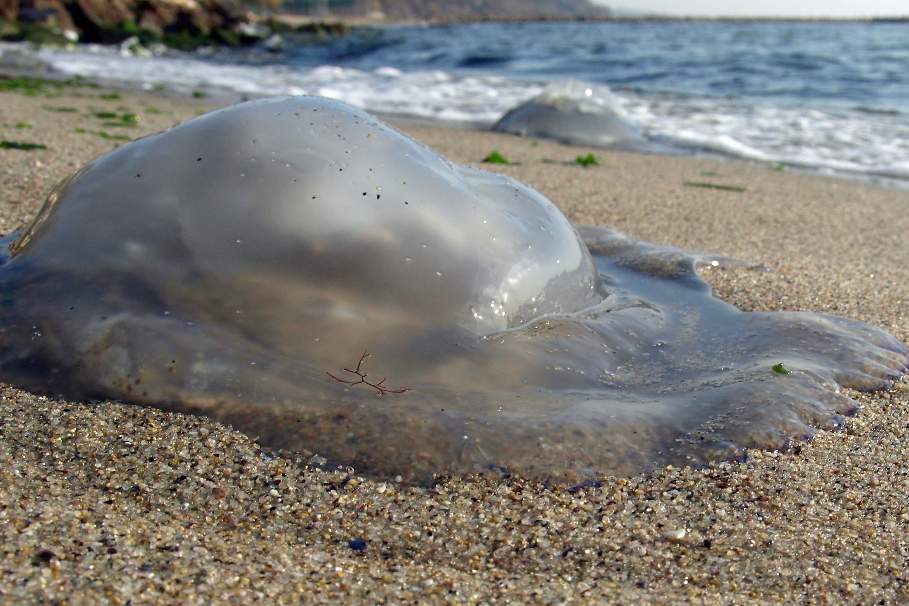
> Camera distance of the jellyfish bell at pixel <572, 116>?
2.35 meters.
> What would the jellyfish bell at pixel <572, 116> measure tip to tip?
0.29 meters.
